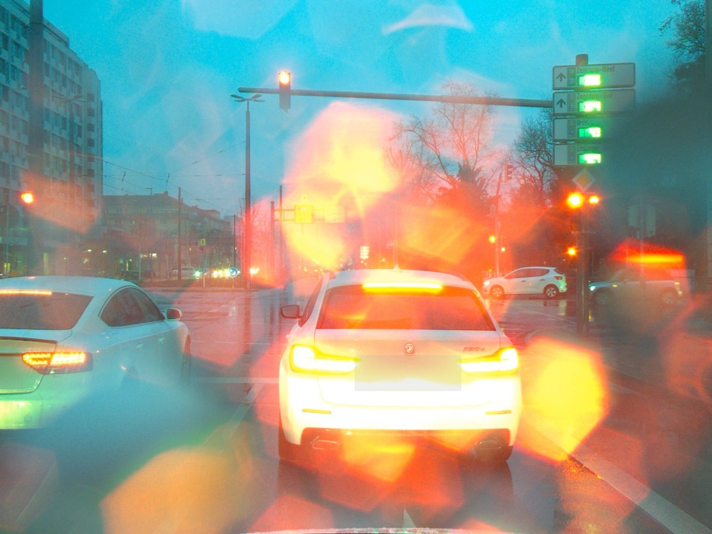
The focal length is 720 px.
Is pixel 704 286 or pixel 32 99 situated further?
pixel 32 99

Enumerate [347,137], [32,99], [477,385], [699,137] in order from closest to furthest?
[477,385], [699,137], [32,99], [347,137]

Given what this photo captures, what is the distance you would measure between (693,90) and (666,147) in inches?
49.7

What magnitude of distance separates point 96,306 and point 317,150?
63.9 metres

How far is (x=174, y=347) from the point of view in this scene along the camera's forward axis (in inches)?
299

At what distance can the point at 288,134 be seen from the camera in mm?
68278

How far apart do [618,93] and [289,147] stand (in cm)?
5419

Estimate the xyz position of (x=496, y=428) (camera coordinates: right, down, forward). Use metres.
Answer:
(0.95, 1.03, 4.83)

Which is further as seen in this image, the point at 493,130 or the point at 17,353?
the point at 493,130

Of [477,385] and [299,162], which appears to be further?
[299,162]

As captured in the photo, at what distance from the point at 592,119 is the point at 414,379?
42.8 ft

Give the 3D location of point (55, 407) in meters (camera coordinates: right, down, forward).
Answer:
(-2.09, 0.94, 5.01)

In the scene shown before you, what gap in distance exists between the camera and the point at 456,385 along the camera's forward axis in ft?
16.0

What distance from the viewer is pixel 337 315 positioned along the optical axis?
4.87m

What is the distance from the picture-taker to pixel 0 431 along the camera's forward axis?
4887 millimetres

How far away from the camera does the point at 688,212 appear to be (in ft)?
52.0

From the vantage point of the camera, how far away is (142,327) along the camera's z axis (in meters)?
6.71

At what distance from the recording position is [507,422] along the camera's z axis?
191 inches

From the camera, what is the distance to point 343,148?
2706 inches

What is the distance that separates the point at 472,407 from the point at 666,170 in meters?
13.0

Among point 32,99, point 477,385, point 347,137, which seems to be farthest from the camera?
point 347,137

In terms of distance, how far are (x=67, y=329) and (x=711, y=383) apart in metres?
7.71

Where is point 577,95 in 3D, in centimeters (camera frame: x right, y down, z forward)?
(502, -371, 1629)
